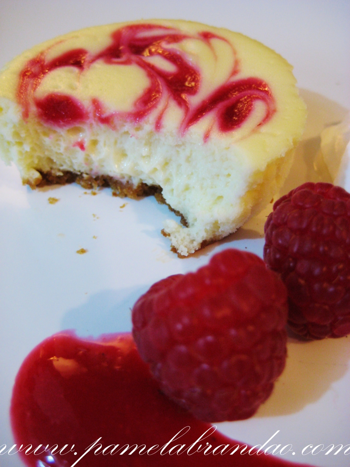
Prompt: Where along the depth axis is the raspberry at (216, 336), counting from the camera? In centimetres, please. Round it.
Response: The camera is 7cm from the raspberry at (216, 336).

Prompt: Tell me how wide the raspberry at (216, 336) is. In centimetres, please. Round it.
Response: It's about 2cm across.

